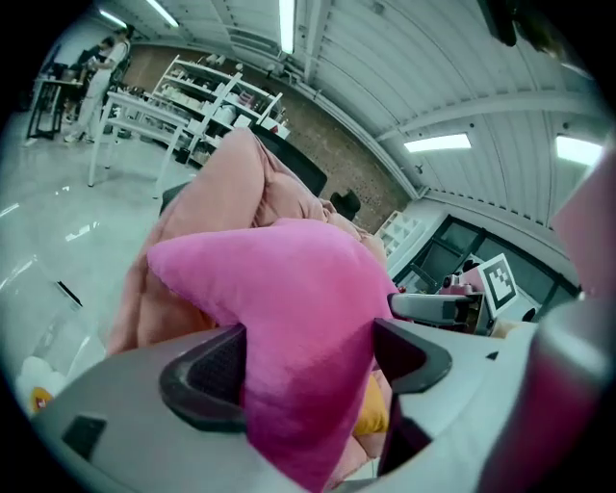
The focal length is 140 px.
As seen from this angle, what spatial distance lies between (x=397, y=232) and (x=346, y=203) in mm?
2336

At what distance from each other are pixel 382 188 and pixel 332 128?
1.84 metres

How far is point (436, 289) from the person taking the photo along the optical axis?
2.21m

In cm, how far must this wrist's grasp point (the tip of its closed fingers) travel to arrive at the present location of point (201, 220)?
20.2

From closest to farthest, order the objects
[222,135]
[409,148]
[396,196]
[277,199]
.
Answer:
1. [277,199]
2. [409,148]
3. [222,135]
4. [396,196]

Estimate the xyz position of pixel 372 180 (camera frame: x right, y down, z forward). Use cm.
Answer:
(149.9, -167.8, 318.1)

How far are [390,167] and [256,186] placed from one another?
141.55 inches

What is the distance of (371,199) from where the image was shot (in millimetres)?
3391

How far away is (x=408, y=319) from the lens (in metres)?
0.13

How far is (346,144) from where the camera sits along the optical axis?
278.7cm

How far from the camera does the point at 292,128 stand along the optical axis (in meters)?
2.54

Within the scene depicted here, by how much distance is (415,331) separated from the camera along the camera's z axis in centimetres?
8.3

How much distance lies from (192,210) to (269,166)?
217 millimetres

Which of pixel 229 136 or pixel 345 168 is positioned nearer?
pixel 229 136

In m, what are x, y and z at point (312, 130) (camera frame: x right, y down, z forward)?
(0.026, -2.550, 2.598)

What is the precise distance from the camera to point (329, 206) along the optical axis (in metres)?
0.45

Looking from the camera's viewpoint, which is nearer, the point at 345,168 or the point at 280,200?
the point at 280,200

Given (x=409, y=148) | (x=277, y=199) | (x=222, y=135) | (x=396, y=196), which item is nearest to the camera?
(x=277, y=199)

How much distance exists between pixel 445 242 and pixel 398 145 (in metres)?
2.23

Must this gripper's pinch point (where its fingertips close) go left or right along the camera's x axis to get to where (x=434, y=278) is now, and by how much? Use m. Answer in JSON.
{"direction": "right", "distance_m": 2.432}

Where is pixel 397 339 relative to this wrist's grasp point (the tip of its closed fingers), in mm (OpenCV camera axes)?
(53, 10, -25)

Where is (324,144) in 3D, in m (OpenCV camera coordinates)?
(0.298, -2.282, 2.758)

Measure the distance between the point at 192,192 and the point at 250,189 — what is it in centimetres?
11.8

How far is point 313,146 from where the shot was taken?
2757 mm

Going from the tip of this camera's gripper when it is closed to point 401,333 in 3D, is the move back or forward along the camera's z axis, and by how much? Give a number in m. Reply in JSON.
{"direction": "back", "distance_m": 0.026}

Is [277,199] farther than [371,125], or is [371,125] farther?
[371,125]

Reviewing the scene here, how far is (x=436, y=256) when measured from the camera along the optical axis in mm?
2487
